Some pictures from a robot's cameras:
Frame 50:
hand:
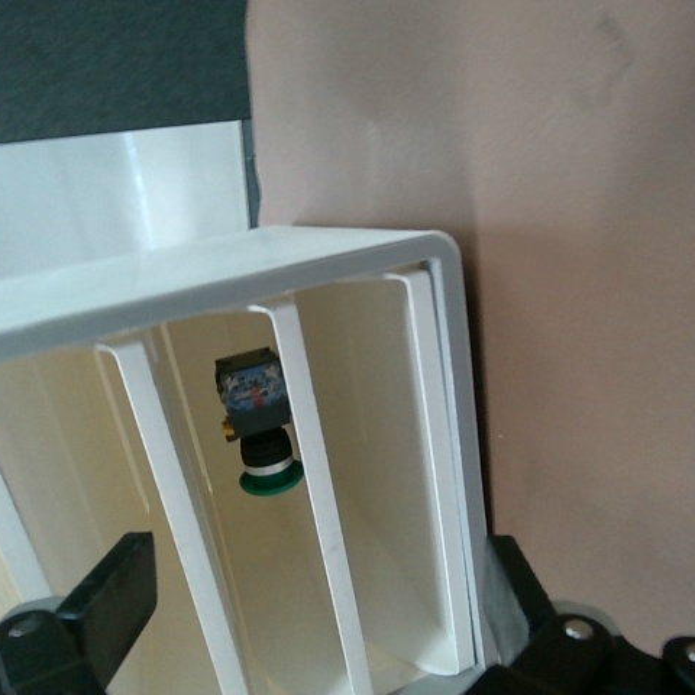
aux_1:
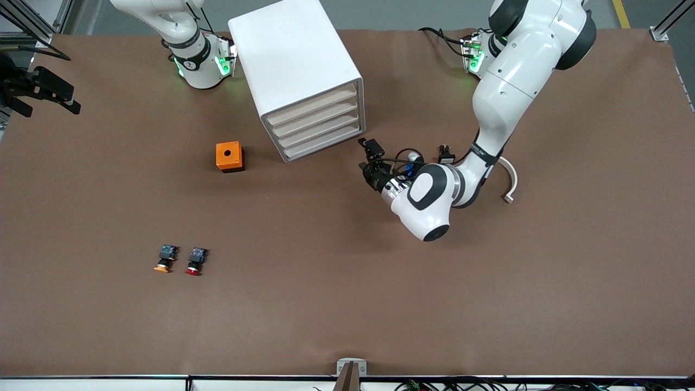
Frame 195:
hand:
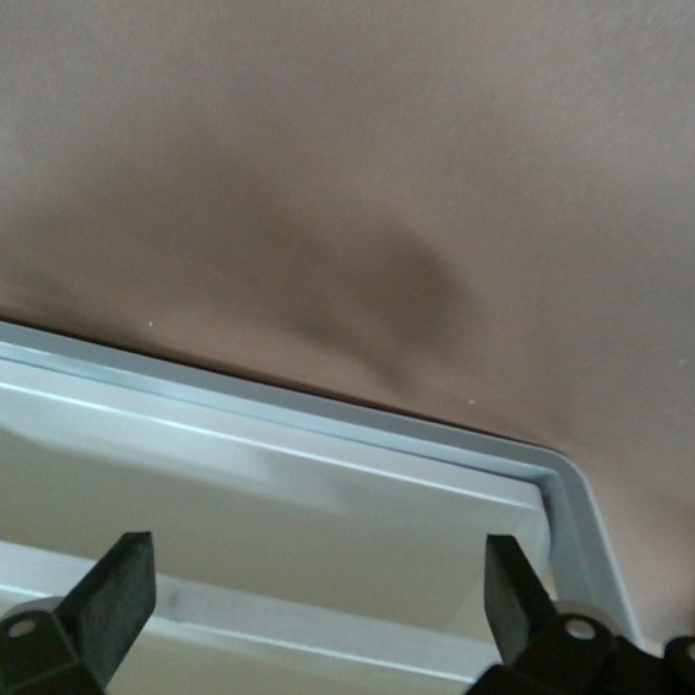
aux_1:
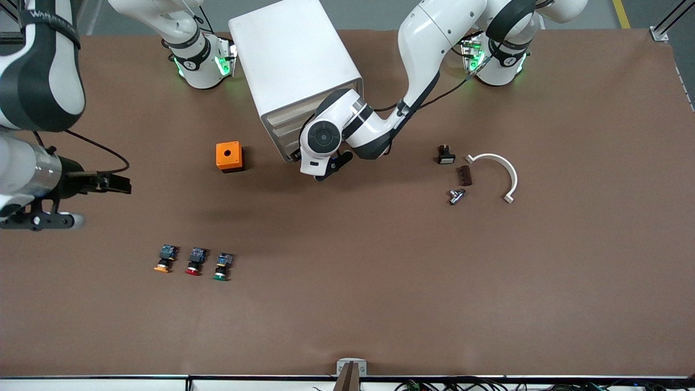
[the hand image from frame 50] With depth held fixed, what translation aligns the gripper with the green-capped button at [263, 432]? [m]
Move the gripper 0.041 meters to the left and 0.005 meters up.
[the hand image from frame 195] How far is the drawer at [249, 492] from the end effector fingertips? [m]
It measures 0.069 meters.
